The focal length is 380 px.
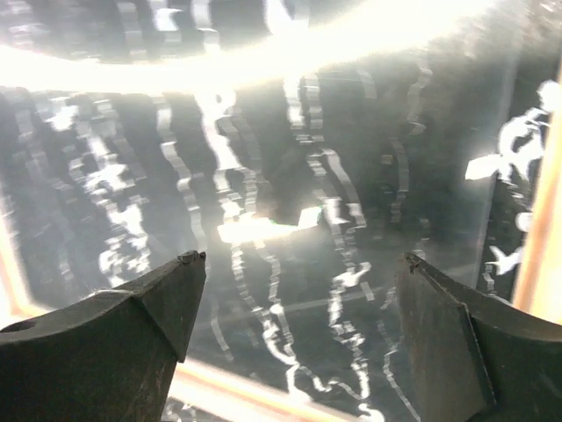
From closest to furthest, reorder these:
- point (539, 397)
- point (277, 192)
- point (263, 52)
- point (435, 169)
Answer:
point (539, 397) < point (435, 169) < point (263, 52) < point (277, 192)

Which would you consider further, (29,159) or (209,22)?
(29,159)

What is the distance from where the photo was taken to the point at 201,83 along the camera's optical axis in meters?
0.217

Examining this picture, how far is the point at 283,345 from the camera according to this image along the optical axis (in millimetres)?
249

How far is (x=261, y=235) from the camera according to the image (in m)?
0.229

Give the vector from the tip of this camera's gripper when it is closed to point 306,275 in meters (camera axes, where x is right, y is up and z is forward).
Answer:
(0.009, -0.019, 0.073)

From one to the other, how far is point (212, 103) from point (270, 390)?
0.643 feet

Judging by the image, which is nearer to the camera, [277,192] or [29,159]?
[277,192]

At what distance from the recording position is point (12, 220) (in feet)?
1.162

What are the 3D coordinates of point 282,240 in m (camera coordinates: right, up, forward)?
(0.001, -0.017, 0.223)

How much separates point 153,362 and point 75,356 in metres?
0.036

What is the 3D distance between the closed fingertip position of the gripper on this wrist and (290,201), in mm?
68

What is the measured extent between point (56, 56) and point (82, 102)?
0.033 m

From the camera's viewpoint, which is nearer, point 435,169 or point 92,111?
point 435,169

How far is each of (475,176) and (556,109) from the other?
4.0cm

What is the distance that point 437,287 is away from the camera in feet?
0.325

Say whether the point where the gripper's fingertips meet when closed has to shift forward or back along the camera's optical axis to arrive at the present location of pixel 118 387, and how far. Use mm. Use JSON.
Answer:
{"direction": "back", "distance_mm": 62}

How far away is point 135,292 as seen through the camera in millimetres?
102

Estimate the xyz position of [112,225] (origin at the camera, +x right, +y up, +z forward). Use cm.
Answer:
(-12.3, -1.1, 29.2)

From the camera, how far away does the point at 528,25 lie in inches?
5.38

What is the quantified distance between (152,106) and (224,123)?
53mm

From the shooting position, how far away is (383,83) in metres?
0.169

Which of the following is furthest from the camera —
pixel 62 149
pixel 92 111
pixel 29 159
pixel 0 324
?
pixel 0 324

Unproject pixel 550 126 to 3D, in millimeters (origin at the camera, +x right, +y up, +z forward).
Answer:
(108, 34, 142)

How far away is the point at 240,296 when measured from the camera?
0.830 ft

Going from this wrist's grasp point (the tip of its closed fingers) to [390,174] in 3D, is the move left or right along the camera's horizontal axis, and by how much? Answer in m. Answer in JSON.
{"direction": "right", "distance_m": 0.047}

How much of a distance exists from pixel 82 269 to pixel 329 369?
220 millimetres
